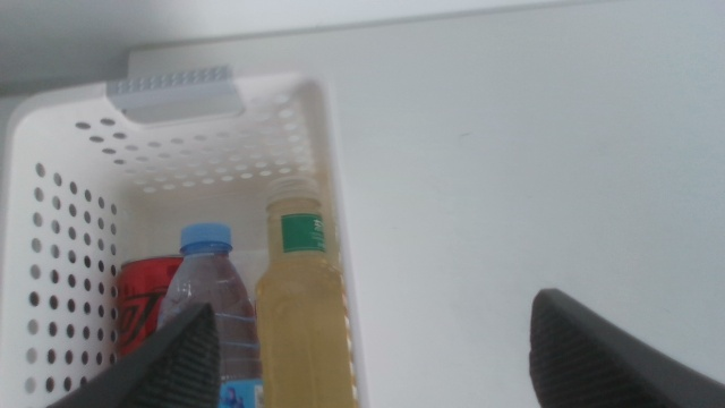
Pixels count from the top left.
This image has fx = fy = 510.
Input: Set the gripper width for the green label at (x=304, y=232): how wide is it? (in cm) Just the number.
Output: 2.7
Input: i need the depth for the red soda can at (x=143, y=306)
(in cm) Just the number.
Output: 33.9
